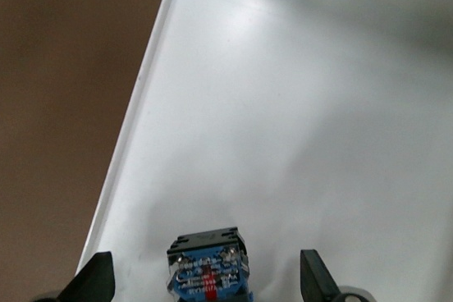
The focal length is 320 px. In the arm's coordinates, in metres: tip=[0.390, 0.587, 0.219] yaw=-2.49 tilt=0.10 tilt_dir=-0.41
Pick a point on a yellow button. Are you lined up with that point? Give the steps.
Yellow button: at (208, 287)
Where the gripper would land: (207, 256)
Gap right in the picture ≈ 0.003 m
Gap up in the picture ≈ -0.008 m
Picture right, in the arm's axes = (cos(yaw), sin(yaw)) = (cos(-2.49), sin(-2.49)) = (-0.795, -0.606)
Picture up, in the arm's axes = (-sin(yaw), cos(yaw)) = (0.606, -0.795)
Move = gap right × picture right + gap up × picture up = 0.003 × (-0.795, -0.606) + (-0.008) × (0.606, -0.795) = (-0.007, 0.005) m
New position = tip + move = (0.390, 0.587) + (-0.007, 0.005) = (0.383, 0.592) m
Length of the move = √((-0.007)² + 0.005²) = 0.009 m
Lined up (within 0.02 m)? 0.009 < 0.02, so yes
